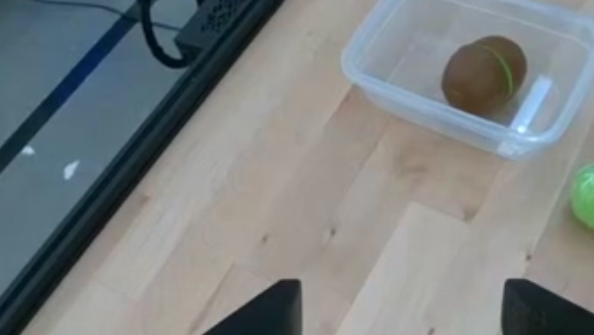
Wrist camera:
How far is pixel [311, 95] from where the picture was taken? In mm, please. ~482 mm
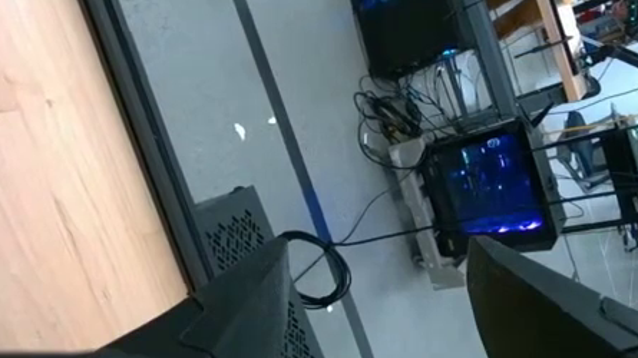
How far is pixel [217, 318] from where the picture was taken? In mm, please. ~67 mm
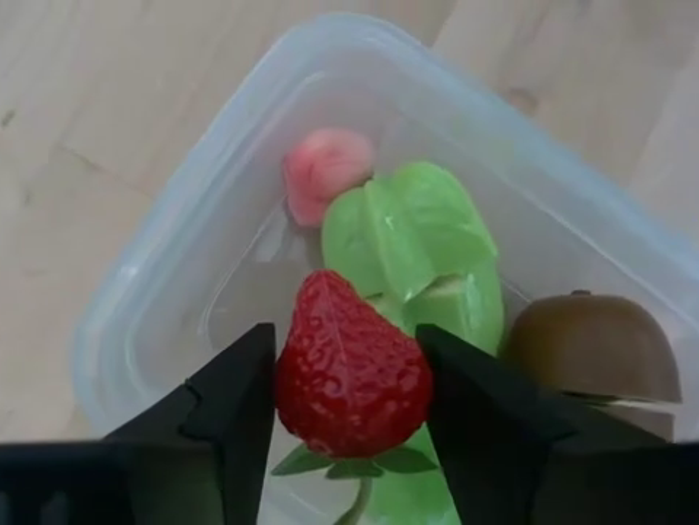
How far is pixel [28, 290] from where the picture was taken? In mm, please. ~144 mm
